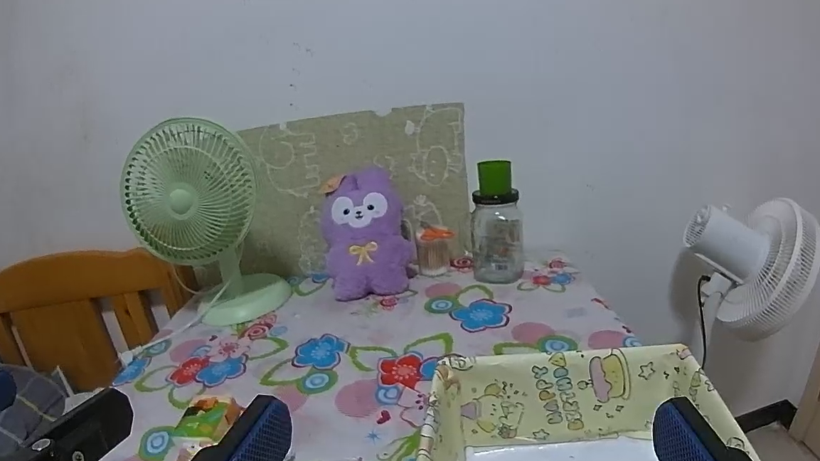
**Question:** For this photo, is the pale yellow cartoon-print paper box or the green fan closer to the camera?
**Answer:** The pale yellow cartoon-print paper box

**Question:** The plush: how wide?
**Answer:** 121mm

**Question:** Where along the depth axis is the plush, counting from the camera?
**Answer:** 651mm

